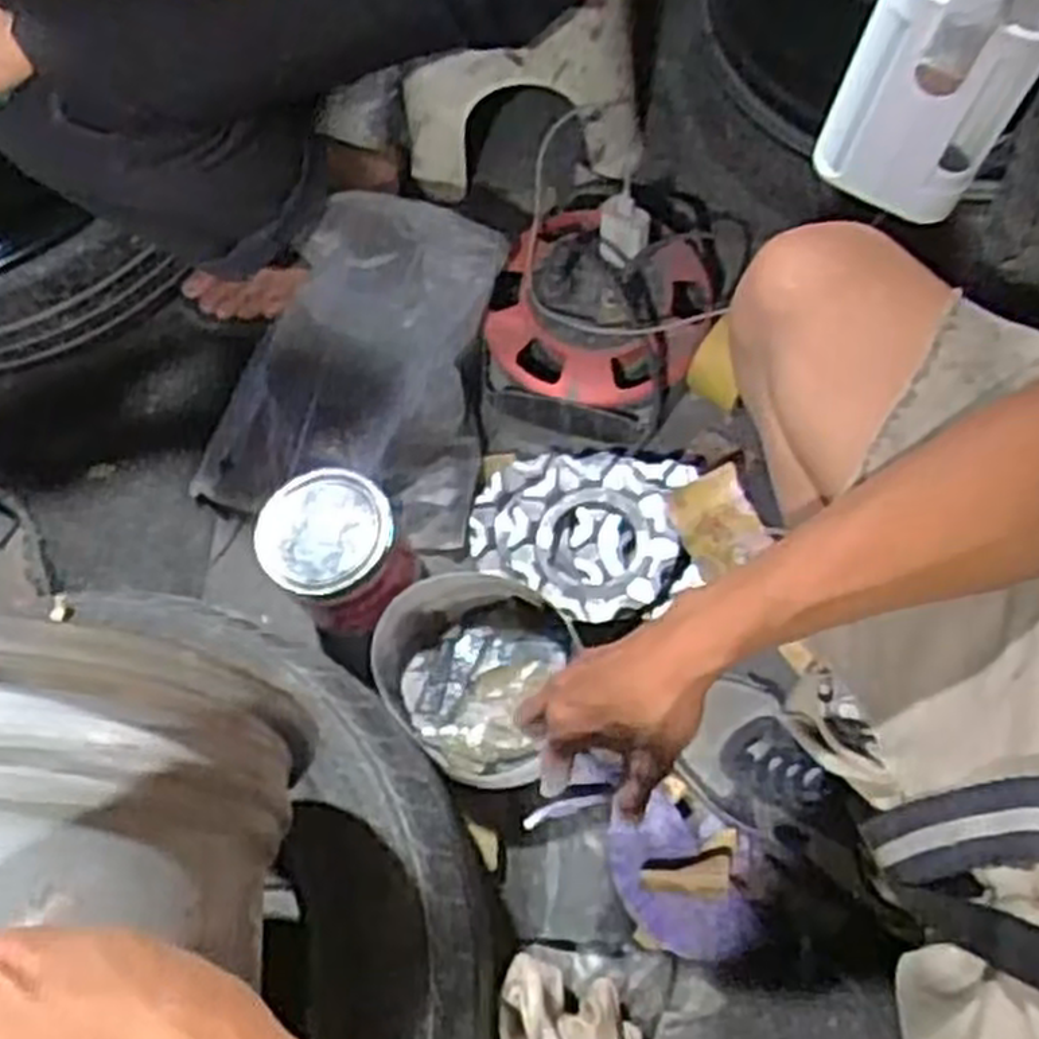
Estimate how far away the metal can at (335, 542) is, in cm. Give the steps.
Endpoints: (278, 488), (395, 597)
Actual size ≈ 13.1 cm
Size in the image = sqrt((395 - 278)^2 + (597 - 488)^2) = 160 px
Focal length ≈ 1050 px
Distance from the camera = focal length * actual size / size in the image = 1050 * 13.1 / 160 = 86.0 cm
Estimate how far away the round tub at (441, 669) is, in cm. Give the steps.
Endpoints: (470, 570), (470, 788)
Actual size ≈ 17.1 cm
Size in the image = 788 - 570 = 218 px
Distance from the camera = focal length * actual size / size in the image = 1050 * 17.1 / 218 = 82.4 cm
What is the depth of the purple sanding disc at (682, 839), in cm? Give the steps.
Endpoints: (664, 785), (664, 953)
Actual size ≈ 12.5 cm
Size in the image = 953 - 785 = 168 px
Distance from the camera = focal length * actual size / size in the image = 1050 * 12.5 / 168 = 78.1 cm
